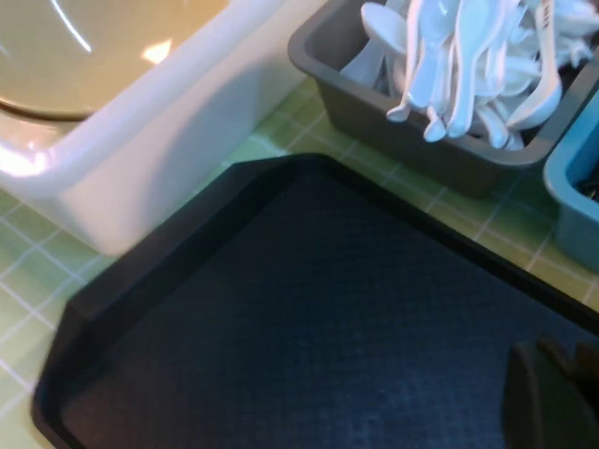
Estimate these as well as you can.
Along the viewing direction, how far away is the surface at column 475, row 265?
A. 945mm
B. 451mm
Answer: B. 451mm
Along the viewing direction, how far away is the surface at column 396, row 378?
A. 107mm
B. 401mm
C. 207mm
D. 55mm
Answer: B. 401mm
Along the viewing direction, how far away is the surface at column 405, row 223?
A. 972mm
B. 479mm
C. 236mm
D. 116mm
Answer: B. 479mm
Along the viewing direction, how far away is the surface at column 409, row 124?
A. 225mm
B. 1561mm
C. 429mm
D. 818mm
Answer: C. 429mm
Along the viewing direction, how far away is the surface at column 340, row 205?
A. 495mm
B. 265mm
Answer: A. 495mm
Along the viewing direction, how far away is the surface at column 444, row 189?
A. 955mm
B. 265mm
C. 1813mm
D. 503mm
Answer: D. 503mm
